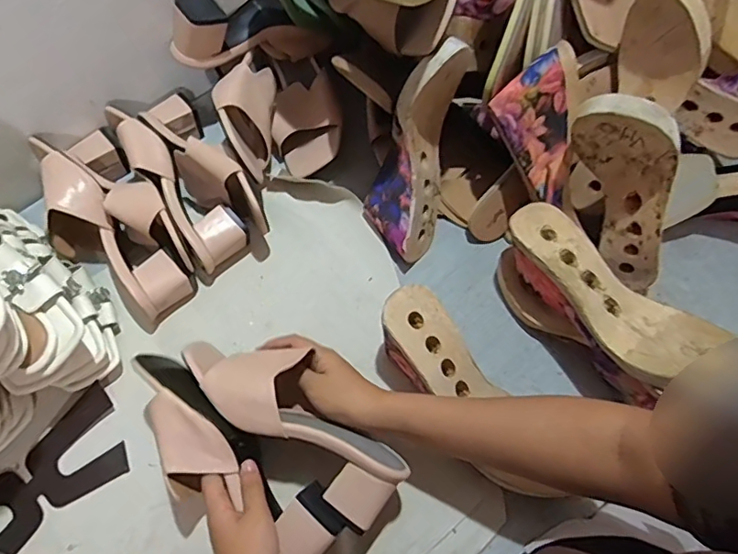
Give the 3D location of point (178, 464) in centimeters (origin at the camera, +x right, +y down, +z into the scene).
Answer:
(-16.1, 15.8, 43.4)

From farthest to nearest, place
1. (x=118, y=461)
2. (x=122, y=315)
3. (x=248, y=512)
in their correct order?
(x=122, y=315) > (x=118, y=461) > (x=248, y=512)

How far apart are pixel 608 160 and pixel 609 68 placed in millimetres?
129

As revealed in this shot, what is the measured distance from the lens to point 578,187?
2.053 feet

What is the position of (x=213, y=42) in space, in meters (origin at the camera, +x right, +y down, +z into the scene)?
(-0.183, -0.274, 0.606)

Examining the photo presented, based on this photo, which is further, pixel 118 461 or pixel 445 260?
pixel 445 260

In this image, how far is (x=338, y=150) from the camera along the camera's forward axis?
64.3cm

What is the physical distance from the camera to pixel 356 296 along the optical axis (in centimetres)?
60.2

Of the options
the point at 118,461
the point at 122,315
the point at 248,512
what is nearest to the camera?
the point at 248,512

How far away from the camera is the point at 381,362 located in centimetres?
56.7

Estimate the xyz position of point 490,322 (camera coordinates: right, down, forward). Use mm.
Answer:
(136, 52, 609)

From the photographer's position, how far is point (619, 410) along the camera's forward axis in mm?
393

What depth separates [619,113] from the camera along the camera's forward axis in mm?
463

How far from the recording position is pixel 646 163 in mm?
526

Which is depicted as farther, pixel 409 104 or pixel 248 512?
pixel 409 104

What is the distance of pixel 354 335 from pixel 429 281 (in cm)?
10.9

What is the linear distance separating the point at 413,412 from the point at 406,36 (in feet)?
1.17

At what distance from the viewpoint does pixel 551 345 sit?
598mm

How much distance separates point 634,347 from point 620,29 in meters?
0.32

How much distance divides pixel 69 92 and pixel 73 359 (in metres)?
0.30

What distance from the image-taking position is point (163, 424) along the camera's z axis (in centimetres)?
44.0

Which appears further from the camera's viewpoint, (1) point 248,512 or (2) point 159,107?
(2) point 159,107

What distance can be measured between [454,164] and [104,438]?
0.52 metres
